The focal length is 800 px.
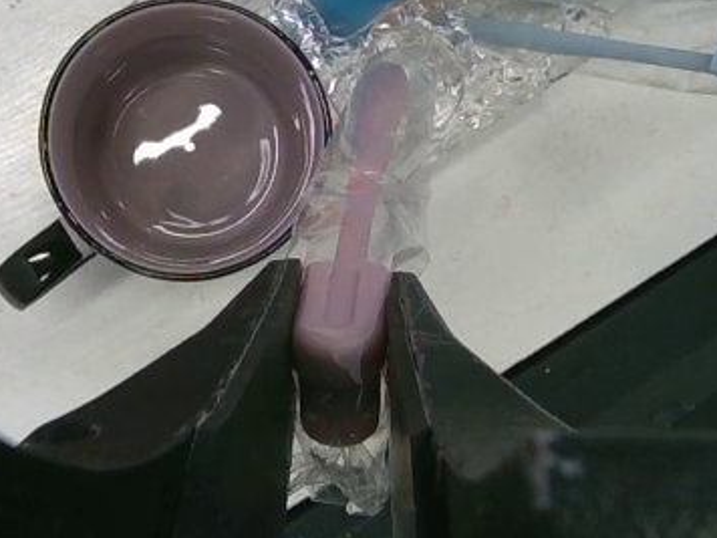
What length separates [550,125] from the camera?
0.36 metres

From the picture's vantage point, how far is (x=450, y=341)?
10.6 centimetres

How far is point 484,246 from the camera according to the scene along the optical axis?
1.189ft

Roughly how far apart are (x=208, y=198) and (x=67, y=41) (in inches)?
3.41

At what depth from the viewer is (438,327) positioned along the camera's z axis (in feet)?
0.37

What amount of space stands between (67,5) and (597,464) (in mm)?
332

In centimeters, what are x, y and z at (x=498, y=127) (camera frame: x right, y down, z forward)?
(6.4, -6.5, 35.8)

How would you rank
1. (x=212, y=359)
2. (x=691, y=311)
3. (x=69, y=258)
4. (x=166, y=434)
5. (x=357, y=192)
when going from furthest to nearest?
(x=691, y=311)
(x=69, y=258)
(x=357, y=192)
(x=212, y=359)
(x=166, y=434)

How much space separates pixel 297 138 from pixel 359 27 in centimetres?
4.7

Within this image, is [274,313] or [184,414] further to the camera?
[274,313]

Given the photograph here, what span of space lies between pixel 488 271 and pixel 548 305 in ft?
0.11

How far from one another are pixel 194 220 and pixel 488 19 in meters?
0.14

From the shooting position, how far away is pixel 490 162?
1.177 ft

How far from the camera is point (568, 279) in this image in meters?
0.37

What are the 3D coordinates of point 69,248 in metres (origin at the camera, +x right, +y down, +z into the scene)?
(-0.091, -0.007, 0.252)

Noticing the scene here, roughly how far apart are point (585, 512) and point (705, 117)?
39.0 cm

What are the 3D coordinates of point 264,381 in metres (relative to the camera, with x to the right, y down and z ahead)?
(-0.011, 0.013, 0.091)

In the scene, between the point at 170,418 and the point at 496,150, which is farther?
the point at 496,150

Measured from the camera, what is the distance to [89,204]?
0.830 feet

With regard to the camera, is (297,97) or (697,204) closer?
(297,97)

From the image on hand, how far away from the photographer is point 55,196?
0.24 m

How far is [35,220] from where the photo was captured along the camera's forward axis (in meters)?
0.32

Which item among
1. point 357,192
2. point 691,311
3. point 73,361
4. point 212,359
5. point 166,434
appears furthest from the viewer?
point 691,311
